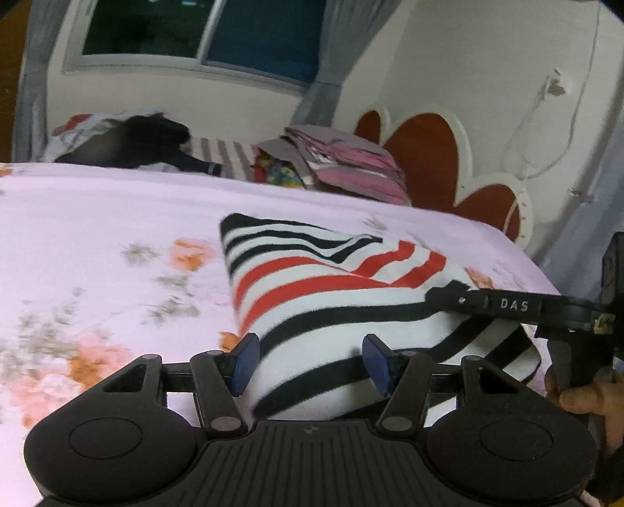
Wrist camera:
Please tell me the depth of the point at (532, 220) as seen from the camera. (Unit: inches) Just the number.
34.0

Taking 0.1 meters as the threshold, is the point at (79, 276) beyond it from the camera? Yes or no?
Yes

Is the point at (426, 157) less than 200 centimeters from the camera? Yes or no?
Yes

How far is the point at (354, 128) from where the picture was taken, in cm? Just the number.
186.7

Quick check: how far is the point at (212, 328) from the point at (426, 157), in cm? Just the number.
139.2

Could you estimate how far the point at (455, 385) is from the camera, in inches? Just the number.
3.5

